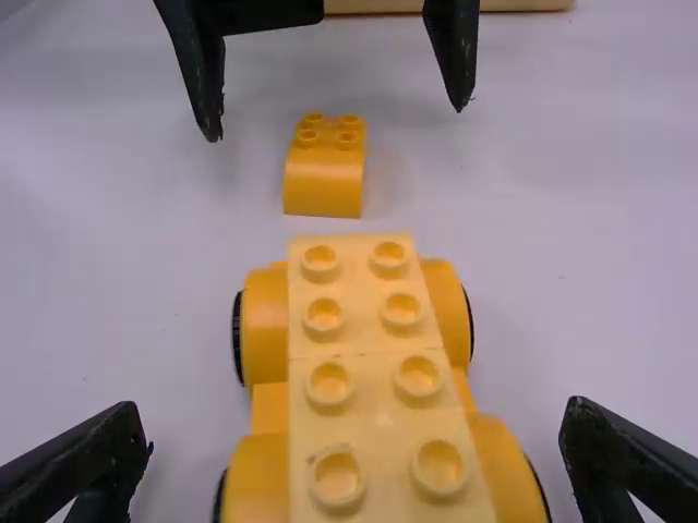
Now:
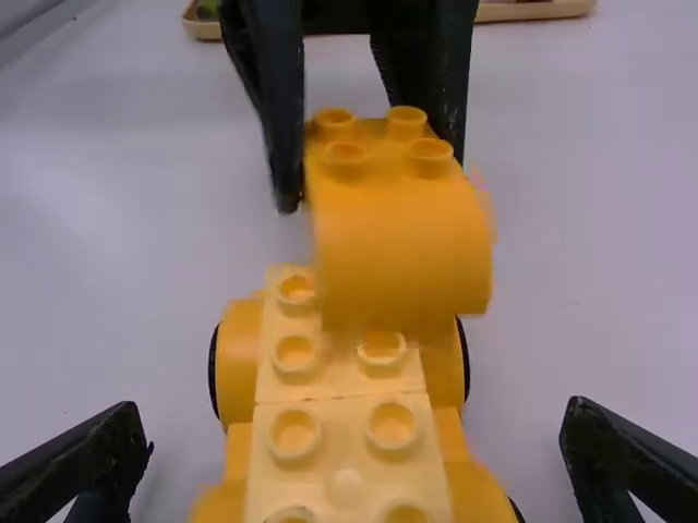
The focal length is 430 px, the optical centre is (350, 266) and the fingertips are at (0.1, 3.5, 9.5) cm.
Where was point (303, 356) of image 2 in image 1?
[332, 317]
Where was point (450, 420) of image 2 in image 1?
[461, 377]
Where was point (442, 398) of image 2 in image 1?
[452, 360]
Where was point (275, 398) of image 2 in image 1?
[308, 354]
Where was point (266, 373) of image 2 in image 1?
[297, 333]
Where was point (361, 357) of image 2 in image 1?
[386, 318]
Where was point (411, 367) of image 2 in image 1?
[430, 328]
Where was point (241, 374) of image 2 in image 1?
[264, 339]
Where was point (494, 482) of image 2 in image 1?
[509, 430]
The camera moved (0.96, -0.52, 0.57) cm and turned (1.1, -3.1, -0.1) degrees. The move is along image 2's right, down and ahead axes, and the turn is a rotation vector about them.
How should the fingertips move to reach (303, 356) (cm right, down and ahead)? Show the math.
Same point in image 1: (332, 317)
Lens distortion: small
Without the rotation = (332, 317) rotated by (-1.1, 3.1, 0.1) degrees = (355, 325)
Disparity in x = 355 - 303 = 52 px
Pixels from centre = 355 - 350 = 5 px
Depth = (focal length * move right - pixels from centre * move ahead) / disparity = (430 * 0.96 - 5 * 0.57) / 52 = (412.8 - 2.85) / 52 = 409.95 / 52 = 7.9 cm
Right of the camera = (x - centre x) * depth / focal length = (303 - 350) * 7.9 / 430 = -0.9 cm
Down from the camera = (y - centre y) * depth / focal length = (356 - 266) * 7.9 / 430 = 1.7 cm
From the fingertips = (right, down, depth) - fingertips = (-0.9, 1.7, 7.9) - (0.1, 3.5, 9.5) = (-1.0, -1.8, -1.6) cm
Between the fingers? no
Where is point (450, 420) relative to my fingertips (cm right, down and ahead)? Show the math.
Same point in image 1: (461, 377)
Lens distortion: small
Without the rotation = (461, 377) rotated by (-1.1, 3.1, 0.1) degrees = (487, 388)
Disparity in x = 487 - 450 = 37 px
Pixels from centre = 487 - 350 = 137 px
Depth = (focal length * move right - pixels from centre * move ahead) / disparity = (430 * 0.96 - 137 * 0.57) / 37 = (412.8 - 78.09) / 37 = 334.71 / 37 = 9.0 cm
Right of the camera = (x - centre x) * depth / focal length = (450 - 350) * 9.0 / 430 = 2.1 cm
Down from the camera = (y - centre y) * depth / focal length = (420 - 266) * 9.0 / 430 = 3.2 cm
From the fingertips = (right, down, depth) - fingertips = (2.1, 3.2, 9.0) - (0.1, 3.5, 9.5) = (2.0, -0.3, -0.5) cm
Between the fingers? maybe
